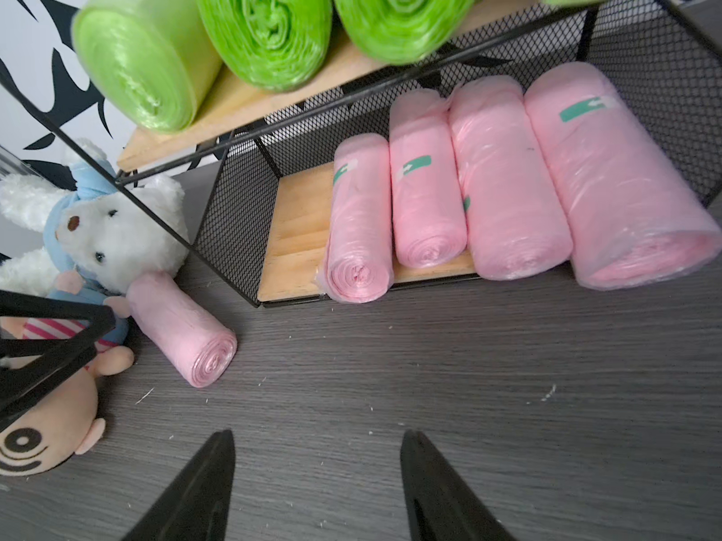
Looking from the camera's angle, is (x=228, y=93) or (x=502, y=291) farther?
(x=502, y=291)

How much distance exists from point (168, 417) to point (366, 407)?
190 millimetres

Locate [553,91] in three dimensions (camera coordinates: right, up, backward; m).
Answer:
(0.124, 0.109, -0.217)

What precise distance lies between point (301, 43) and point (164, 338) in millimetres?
249

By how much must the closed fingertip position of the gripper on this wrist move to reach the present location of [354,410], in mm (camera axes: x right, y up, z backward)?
(5, -41, -121)

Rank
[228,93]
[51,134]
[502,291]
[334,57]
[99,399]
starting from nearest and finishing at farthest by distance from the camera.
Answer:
[334,57], [228,93], [502,291], [99,399], [51,134]

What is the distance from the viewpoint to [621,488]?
0.534 ft

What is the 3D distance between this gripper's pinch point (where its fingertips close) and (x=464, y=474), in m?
0.125

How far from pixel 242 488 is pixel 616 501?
0.219 metres

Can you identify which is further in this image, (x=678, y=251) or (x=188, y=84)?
(x=678, y=251)

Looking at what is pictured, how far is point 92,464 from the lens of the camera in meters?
0.259

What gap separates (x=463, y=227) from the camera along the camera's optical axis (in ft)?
0.667

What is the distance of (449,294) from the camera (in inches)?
9.29

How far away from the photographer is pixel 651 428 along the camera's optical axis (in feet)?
0.560

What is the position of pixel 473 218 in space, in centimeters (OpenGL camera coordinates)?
(7.0, 3.1, -20.6)

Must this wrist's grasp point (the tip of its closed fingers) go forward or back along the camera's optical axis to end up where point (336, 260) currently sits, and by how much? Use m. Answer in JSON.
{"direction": "forward", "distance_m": 0.112}

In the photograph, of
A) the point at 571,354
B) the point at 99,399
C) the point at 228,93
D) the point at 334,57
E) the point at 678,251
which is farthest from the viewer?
the point at 99,399

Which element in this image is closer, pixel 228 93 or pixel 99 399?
pixel 228 93

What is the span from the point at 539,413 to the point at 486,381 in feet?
0.096

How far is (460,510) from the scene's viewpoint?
0.064m

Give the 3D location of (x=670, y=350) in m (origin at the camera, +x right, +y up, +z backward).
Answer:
(0.162, -0.040, -0.184)

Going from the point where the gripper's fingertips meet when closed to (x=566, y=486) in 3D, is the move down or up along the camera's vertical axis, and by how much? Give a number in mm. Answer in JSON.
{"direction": "down", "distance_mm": 51}

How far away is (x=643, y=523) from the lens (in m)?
0.156

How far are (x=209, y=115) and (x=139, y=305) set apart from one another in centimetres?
22.7

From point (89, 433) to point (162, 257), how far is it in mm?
171

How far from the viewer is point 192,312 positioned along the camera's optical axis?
0.260m

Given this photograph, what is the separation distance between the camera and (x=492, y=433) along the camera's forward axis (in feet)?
0.613
